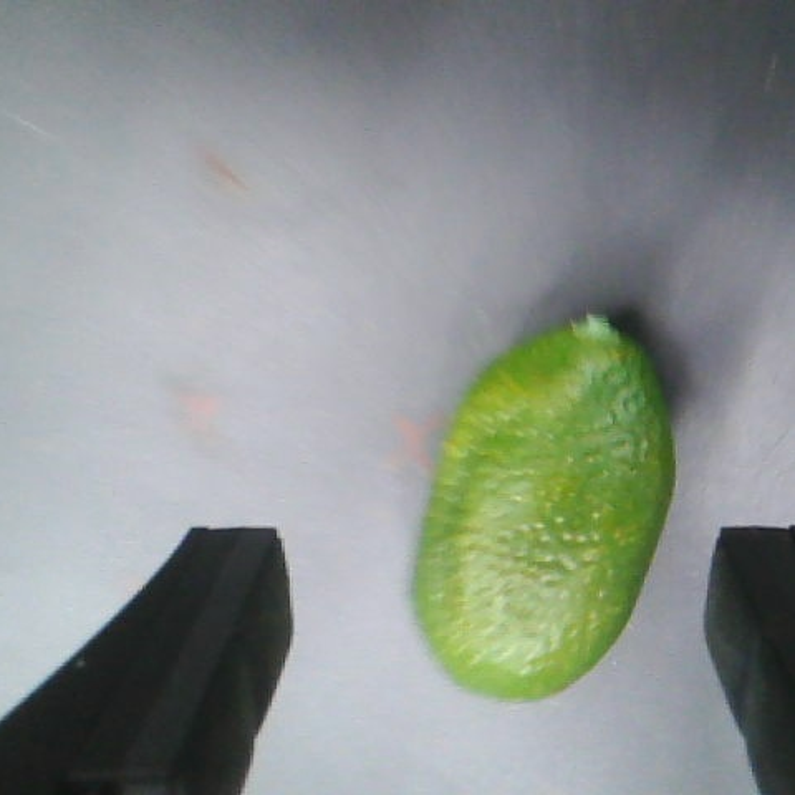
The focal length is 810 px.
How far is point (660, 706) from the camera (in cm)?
20.8
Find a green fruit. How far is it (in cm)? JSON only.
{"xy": [554, 479], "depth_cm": 16.1}
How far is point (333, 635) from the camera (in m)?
0.21
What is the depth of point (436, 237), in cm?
19.3
